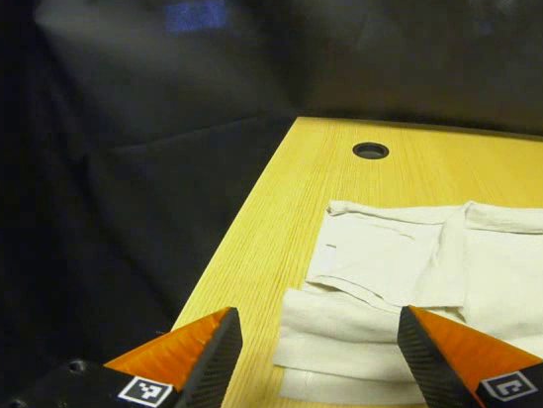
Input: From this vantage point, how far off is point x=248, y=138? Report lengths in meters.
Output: I'd estimate 0.557m.
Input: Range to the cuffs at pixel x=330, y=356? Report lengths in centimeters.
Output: Depth: 17.8cm.
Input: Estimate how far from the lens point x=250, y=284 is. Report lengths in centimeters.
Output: 24.7cm, roughly.
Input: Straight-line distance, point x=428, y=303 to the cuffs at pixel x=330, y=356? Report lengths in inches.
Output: ~3.2in
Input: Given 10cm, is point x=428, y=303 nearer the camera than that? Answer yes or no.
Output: no
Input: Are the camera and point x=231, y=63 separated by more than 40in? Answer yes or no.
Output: no
